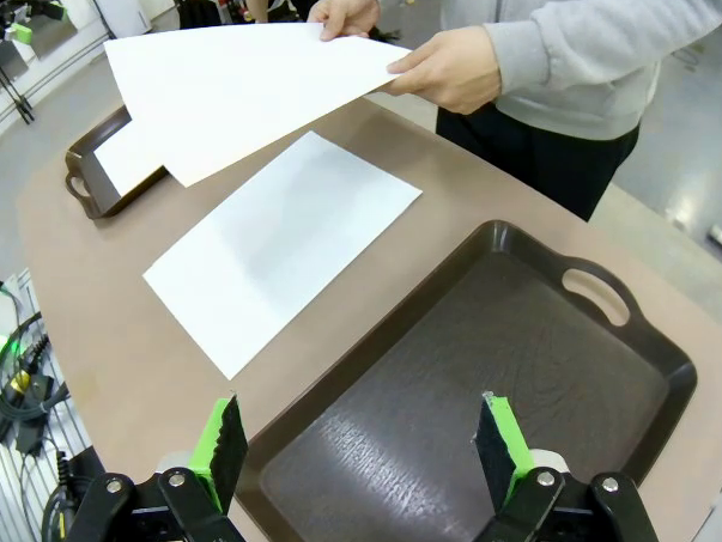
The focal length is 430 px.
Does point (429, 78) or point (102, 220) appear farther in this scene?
point (102, 220)

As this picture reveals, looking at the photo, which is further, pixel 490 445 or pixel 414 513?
pixel 414 513

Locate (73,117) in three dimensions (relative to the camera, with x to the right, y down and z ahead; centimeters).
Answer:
(-230.3, -123.9, 279.4)

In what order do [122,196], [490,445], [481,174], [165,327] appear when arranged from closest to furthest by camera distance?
[490,445]
[165,327]
[481,174]
[122,196]

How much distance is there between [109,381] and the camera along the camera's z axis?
17.75 inches

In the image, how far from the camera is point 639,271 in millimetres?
423

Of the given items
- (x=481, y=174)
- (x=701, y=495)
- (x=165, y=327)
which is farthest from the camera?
(x=481, y=174)

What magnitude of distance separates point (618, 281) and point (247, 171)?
0.495 meters

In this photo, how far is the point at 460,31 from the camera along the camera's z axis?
368mm

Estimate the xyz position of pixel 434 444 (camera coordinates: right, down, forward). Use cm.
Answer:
(6.6, 15.5, 36.4)

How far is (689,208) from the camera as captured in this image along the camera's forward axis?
1.509m

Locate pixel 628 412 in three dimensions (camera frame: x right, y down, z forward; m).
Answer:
(0.256, 0.134, 0.345)

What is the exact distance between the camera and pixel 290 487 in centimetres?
36.0

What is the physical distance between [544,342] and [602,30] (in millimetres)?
313

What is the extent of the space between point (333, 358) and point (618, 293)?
0.985 feet

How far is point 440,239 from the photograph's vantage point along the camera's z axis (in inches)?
19.06

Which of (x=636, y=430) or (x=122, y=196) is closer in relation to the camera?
(x=636, y=430)

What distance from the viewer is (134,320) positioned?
19.33 inches

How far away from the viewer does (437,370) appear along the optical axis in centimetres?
40.1

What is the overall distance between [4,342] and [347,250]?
0.631 m

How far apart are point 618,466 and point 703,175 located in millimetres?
2006

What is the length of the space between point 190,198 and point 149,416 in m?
0.314

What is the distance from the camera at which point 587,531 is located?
8.0 cm
